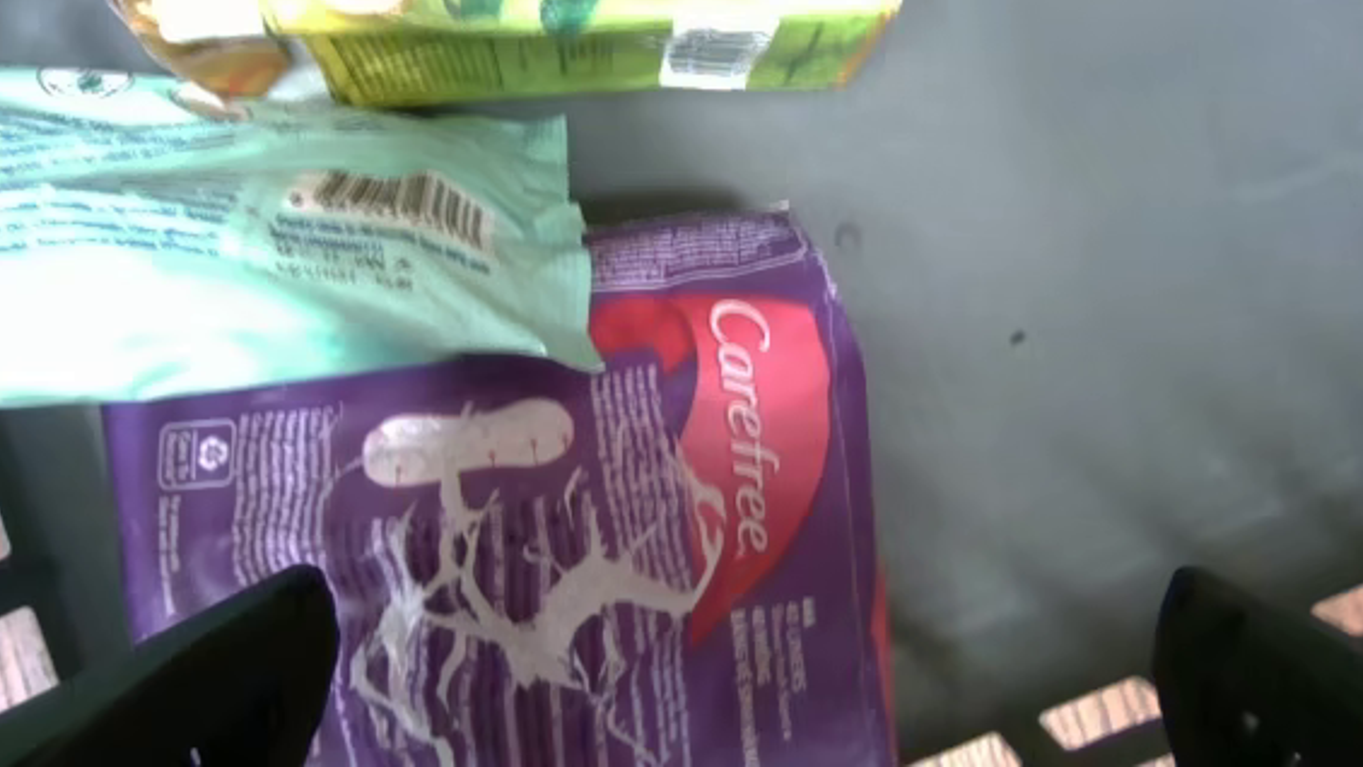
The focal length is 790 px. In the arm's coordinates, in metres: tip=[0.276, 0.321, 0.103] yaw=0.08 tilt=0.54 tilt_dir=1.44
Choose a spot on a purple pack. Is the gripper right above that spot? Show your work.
Purple pack: pixel (589, 536)
Where the gripper would land: (710, 572)
Gap right in the picture ≈ -0.018 m
Gap up in the picture ≈ 0.005 m
Picture right, in the arm's axes = (cos(yaw), sin(yaw)) = (cos(0.08), sin(0.08)) = (0.997, 0.080)
Picture up, in the arm's axes = (-sin(yaw), cos(yaw)) = (-0.080, 0.997)
Move = gap right × picture right + gap up × picture up = -0.018 × (0.997, 0.080) + 0.005 × (-0.080, 0.997) = (-0.018, 0.004) m
Target = tip + move = (0.276, 0.321) + (-0.018, 0.004) = (0.258, 0.325) m
Length of the move = √((-0.018)² + 0.004²) = 0.018 m
Lined up (within 0.02 m)? 0.018 < 0.02, so yes
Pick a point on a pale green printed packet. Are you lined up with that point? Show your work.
Pale green printed packet: pixel (218, 247)
Where the gripper would land: (710, 572)
Gap right in the picture ≈ -0.067 m
Gap up in the picture ≈ 0.045 m
Picture right, in the arm's axes = (cos(yaw), sin(yaw)) = (cos(0.08), sin(0.08)) = (0.997, 0.080)
Picture up, in the arm's axes = (-sin(yaw), cos(yaw)) = (-0.080, 0.997)
Move = gap right × picture right + gap up × picture up = -0.067 × (0.997, 0.080) + 0.045 × (-0.080, 0.997) = (-0.070, 0.040) m
Target = tip + move = (0.276, 0.321) + (-0.070, 0.040) = (0.206, 0.361) m
Length of the move = √((-0.070)² + 0.040²) = 0.081 m
Lined up (within 0.02 m)? 0.081 ≥ 0.02, so no
